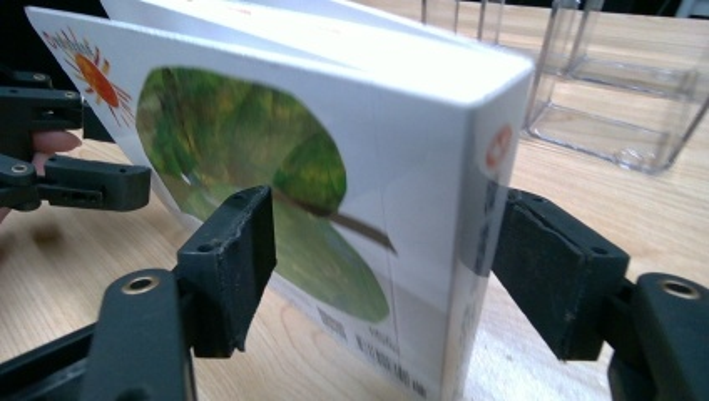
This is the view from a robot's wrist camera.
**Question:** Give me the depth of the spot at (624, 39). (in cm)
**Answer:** Roughly 34.3 cm from the viewpoint.

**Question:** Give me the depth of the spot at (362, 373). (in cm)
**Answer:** Roughly 14.7 cm from the viewpoint.

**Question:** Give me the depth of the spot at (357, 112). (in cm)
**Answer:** Roughly 6.2 cm from the viewpoint.

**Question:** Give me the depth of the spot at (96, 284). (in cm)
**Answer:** Roughly 19.9 cm from the viewpoint.

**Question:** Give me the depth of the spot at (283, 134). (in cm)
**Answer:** Roughly 7.9 cm from the viewpoint.

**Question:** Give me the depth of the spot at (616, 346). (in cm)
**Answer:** Roughly 6.7 cm from the viewpoint.

